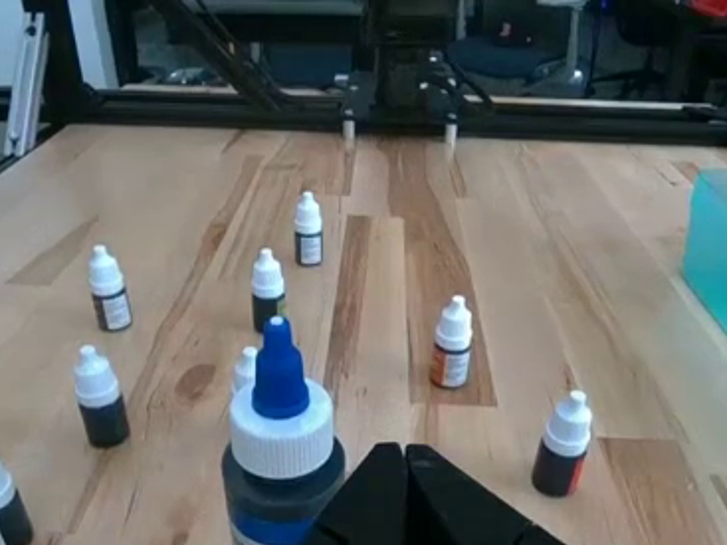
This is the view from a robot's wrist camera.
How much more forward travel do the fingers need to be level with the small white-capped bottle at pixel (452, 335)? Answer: ~20.5 centimetres
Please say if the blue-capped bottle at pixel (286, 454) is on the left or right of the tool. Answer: left
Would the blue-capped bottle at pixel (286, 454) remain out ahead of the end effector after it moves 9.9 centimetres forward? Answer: nope
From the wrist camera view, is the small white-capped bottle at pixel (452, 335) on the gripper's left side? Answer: nope
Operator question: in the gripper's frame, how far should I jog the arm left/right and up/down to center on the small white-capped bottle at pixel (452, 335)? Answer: right 4.0 centimetres, down 4.4 centimetres
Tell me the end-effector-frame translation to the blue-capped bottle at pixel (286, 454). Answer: left 2.6 centimetres, down 2.5 centimetres, forward 5.0 centimetres
